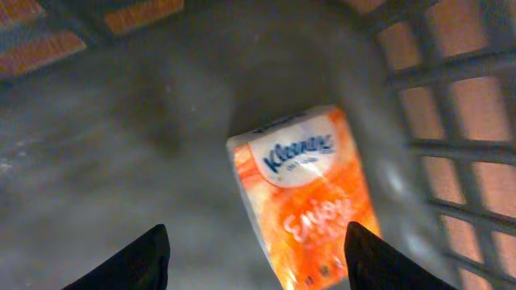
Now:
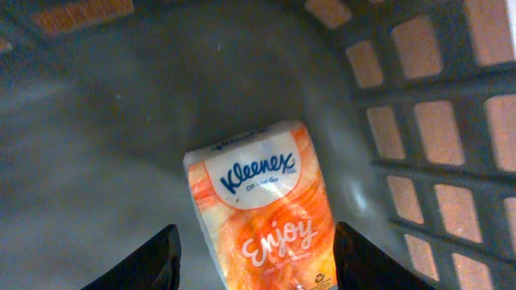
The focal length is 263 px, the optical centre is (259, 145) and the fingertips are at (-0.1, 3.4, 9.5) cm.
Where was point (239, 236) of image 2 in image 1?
[281, 212]
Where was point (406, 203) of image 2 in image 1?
[444, 182]
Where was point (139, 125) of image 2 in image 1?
[185, 114]
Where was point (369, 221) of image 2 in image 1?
[404, 203]
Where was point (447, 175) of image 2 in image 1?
[487, 152]
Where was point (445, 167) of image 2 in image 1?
[485, 144]
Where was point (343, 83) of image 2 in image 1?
[376, 67]
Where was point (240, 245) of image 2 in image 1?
[282, 221]
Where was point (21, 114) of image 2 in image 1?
[86, 107]
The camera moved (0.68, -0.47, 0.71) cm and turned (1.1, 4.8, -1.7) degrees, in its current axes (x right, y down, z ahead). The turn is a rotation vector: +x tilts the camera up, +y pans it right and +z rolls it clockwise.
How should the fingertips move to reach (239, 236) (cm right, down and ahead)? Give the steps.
Same point in image 1: (281, 212)
Lens distortion: small
Corrected for the turn = (281, 212) rotated by (-1.1, -4.8, 1.7) degrees = (257, 217)
Shift in y = 217 - 236 = -19 px
Pixels from centre = 217 - 145 = 72 px
Depth = (focal length × move down - pixels from centre × move ahead) / shift = (263 × (-0.47) - 72 × 0.71) / (-19) = (-123.61 - 51.12) / (-19) = -174.73 / (-19) = 9.2 cm
Right of the camera = (x - centre x) × depth / focal length = (239 - 259) × 9.2 / 263 = -0.7 cm
Down from the camera = (y - centre y) × depth / focal length = (236 - 145) × 9.2 / 263 = 3.2 cm
Offset = (right, down, depth) - fingertips = (-0.7, 3.2, 9.2) - (-0.1, 3.4, 9.5) = (-0.6, -0.2, -0.3) cm
Would closing now pinch that exact spot? yes
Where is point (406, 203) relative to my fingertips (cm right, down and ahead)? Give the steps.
Same point in image 1: (444, 182)
Lens distortion: small
Corrected for the turn = (444, 182) rotated by (-1.1, -4.8, 1.7) degrees = (412, 190)
Shift in y = 190 - 203 = -13 px
Pixels from centre = 190 - 145 = 45 px
Depth = (focal length × move down - pixels from centre × move ahead) / shift = (263 × (-0.47) - 45 × 0.71) / (-13) = (-123.61 - 31.95) / (-13) = -155.56 / (-13) = 12.0 cm
Right of the camera = (x - centre x) × depth / focal length = (406 - 259) × 12.0 / 263 = 6.7 cm
Down from the camera = (y - centre y) × depth / focal length = (203 - 145) × 12.0 / 263 = 2.6 cm
Offset = (right, down, depth) - fingertips = (6.7, 2.6, 12.0) - (-0.1, 3.4, 9.5) = (6.8, -0.8, 2.5) cm
Would closing now pinch that exact spot? no
